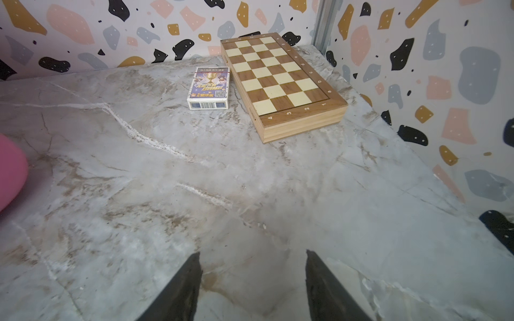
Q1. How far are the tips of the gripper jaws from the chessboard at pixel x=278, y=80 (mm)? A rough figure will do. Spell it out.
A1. two hundred forty-two millimetres

